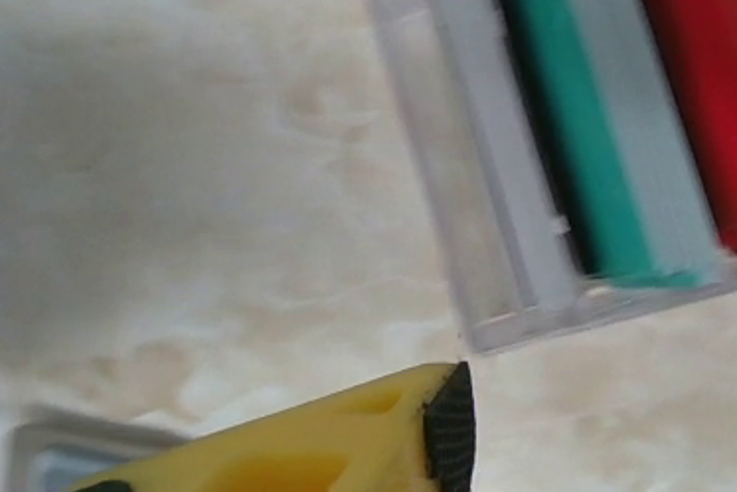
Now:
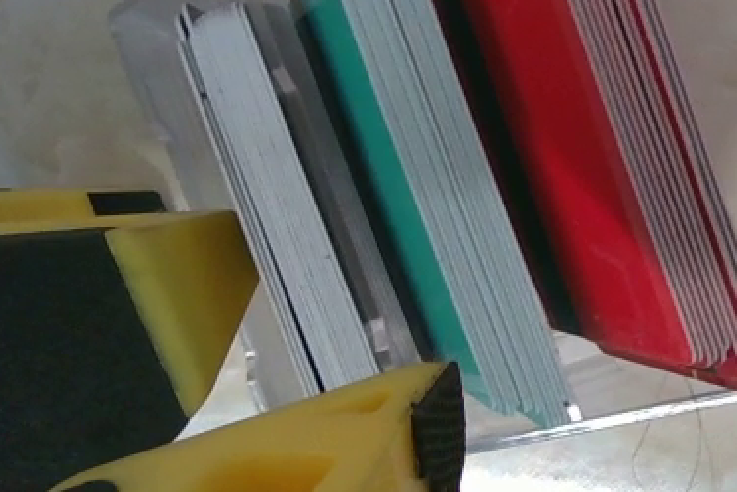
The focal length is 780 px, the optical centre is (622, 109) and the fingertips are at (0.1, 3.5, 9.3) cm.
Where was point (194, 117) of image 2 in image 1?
[425, 61]
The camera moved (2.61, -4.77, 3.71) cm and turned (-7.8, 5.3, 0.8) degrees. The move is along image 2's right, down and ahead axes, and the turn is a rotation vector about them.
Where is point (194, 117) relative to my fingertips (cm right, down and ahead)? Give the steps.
Match in image 1: (425, 61)
Lens distortion: small
With the camera's turn undone = (425, 61) rotated by (7.8, -5.3, -0.8) degrees = (340, -47)
Parallax in y = -47 - 117 = -164 px
Pixels from centre = -47 - 109 = -156 px
Depth = (focal length * move down - pixels from centre * move ahead) / parallax = (780 * (-4.77) - (-156) * 3.71) / (-164) = (-3720.6 - (-578.76)) / (-164) = -3141.84 / (-164) = 19.2 cm
Right of the camera = (x - centre x) * depth / focal length = (194 - 622) * 19.2 / 780 = -10.5 cm
Down from the camera = (y - centre y) * depth / focal length = (117 - 109) * 19.2 / 780 = 0.2 cm
From the fingertips = (right, down, depth) - fingertips = (-10.5, 0.2, 19.2) - (0.1, 3.5, 9.3) = (-10.6, -3.3, 9.9) cm
Is that point where the fingertips would close? no
